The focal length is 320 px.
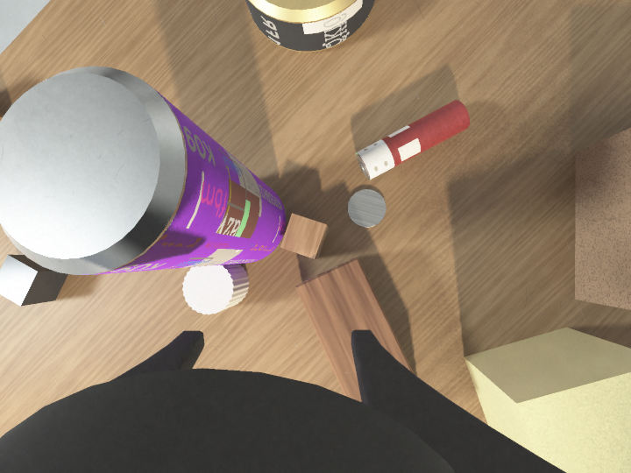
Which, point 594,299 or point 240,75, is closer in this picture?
point 594,299

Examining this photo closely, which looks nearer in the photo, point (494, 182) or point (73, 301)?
point (494, 182)

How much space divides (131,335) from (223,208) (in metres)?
0.162

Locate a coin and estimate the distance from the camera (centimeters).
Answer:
(366, 208), 20.0 centimeters

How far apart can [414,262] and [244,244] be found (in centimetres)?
10.9

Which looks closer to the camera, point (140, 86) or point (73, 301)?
point (140, 86)

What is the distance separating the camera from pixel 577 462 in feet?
0.419

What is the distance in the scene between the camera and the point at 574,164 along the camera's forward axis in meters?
0.191

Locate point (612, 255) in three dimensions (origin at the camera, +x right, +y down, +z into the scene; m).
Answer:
(0.148, 0.009, 0.161)

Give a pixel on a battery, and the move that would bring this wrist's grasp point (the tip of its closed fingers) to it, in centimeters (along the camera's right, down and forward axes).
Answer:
[414,139], offset (6.6, -8.3, 9.7)

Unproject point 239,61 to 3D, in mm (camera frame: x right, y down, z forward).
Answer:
(-51, -118, 217)

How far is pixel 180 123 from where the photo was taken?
0.265 feet

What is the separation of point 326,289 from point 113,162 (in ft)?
0.397

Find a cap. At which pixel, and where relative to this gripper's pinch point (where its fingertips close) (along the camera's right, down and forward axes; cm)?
[215, 287], offset (-4.6, 0.1, 9.3)

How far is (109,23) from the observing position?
0.228 meters

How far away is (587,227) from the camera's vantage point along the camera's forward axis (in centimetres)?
17.8

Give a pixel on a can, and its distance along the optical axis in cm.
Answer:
[124, 181], 7.5 cm

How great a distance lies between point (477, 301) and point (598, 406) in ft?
0.237

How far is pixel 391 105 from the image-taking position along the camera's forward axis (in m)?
0.204

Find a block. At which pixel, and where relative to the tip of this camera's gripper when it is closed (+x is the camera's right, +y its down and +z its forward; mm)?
(304, 236), offset (4, -27, 97)

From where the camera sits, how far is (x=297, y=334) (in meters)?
0.202

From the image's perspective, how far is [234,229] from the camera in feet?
0.392
